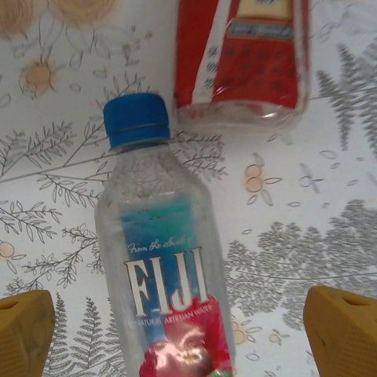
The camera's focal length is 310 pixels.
The distance between the lens and the red bottle at (243, 59) is 0.118 meters.
The z-distance from the camera to the point at (115, 88) is 0.171 meters.
From the point at (115, 88) to the red bottle at (243, 59) it is 0.081 meters.
The depth of the point at (335, 81) is 0.184 meters.
In the depth comparison of the point at (372, 96) and the point at (354, 357), the closer one is the point at (354, 357).
The scene depth at the point at (372, 215) is 0.196 meters.
Judging by eye, the point at (199, 132) is 0.177 meters from the camera.
